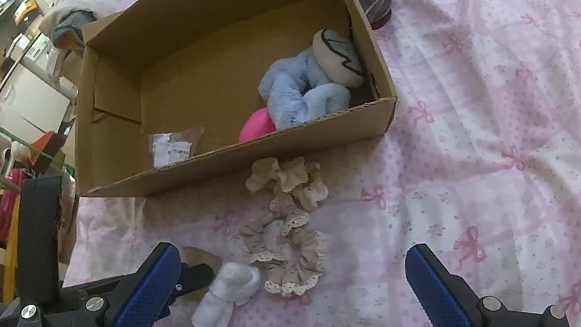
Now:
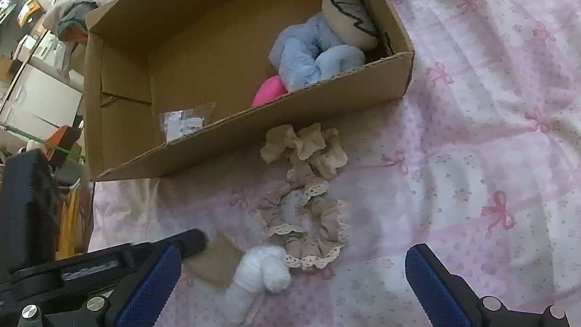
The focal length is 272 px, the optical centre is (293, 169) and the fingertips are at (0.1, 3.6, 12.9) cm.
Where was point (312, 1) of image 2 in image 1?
[304, 33]
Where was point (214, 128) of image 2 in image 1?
[203, 158]
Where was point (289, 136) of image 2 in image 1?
[274, 168]
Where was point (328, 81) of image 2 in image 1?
[314, 122]
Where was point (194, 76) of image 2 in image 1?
[185, 100]
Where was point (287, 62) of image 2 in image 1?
[276, 96]
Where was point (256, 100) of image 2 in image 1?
[244, 132]
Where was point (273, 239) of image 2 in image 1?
[254, 265]
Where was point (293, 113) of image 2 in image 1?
[278, 147]
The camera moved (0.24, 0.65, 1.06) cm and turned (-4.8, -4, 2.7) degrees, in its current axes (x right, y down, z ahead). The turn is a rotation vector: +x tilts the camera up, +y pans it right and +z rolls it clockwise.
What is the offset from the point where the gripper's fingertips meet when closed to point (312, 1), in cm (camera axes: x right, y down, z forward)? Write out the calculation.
Same point in image 1: (304, 33)
Lens distortion: too large to triangulate
Estimated depth ~ 23.6 cm
Right of the camera ~ 1.9 cm
Down from the camera ~ -16.9 cm
From the fingertips = (right, down, depth) - fingertips = (1.9, -16.9, 23.6) - (0.1, 3.6, 12.9) = (1.8, -20.5, 10.7) cm
Between the fingers? no
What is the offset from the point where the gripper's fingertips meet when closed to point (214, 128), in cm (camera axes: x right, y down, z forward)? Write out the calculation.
Same point in image 1: (203, 158)
Lens distortion: too large to triangulate
Estimated depth ~ 16.2 cm
Right of the camera ~ -4.9 cm
Down from the camera ~ -2.5 cm
From the fingertips = (right, down, depth) - fingertips = (-4.9, -2.5, 16.2) - (0.1, 3.6, 12.9) = (-5.0, -6.1, 3.3) cm
Between the fingers? no
